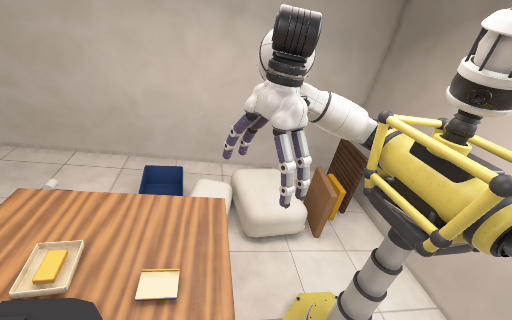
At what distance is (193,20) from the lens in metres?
2.122

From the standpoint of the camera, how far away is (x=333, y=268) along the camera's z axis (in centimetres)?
191.2

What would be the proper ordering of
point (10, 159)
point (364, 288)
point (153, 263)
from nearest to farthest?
point (153, 263) → point (364, 288) → point (10, 159)

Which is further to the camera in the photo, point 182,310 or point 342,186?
point 342,186

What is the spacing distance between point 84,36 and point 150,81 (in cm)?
58.7

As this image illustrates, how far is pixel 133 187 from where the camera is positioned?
2.257 metres

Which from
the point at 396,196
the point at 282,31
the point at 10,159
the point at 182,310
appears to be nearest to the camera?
the point at 282,31

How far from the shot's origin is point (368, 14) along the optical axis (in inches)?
91.39

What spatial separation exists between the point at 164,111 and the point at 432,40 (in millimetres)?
2462

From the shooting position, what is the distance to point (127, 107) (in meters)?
2.408

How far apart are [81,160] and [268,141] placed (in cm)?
192.9

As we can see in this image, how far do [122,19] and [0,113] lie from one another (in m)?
1.450

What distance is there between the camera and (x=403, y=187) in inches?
35.61

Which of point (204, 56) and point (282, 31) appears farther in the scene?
point (204, 56)

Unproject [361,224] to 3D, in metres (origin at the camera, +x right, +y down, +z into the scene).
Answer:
(1.043, 0.638, 2.442)

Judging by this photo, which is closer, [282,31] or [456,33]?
[282,31]

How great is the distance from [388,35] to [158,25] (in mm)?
2174

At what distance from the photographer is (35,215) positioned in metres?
0.857

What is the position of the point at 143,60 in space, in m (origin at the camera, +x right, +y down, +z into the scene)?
(-1.011, -0.894, 2.219)

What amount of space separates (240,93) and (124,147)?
1353 mm

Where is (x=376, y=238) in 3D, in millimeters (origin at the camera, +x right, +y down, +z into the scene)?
(1126, 733, 2308)

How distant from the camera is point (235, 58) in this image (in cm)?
233.4

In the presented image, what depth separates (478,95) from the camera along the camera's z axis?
642mm
